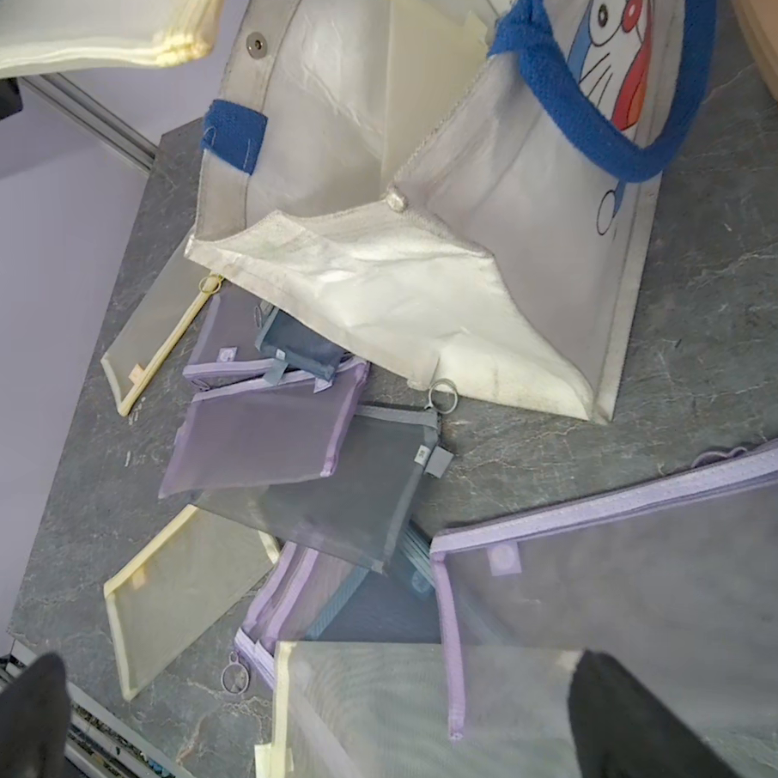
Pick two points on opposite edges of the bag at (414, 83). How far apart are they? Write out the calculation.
True span: about 25.6 cm
Edges: (243, 34), (671, 159)
Apparent span = sqrt((671 - 243)^2 + (159 - 34)^2) = 446 px
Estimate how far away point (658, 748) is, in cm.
7.3
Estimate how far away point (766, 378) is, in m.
0.322
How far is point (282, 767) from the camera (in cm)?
42.9
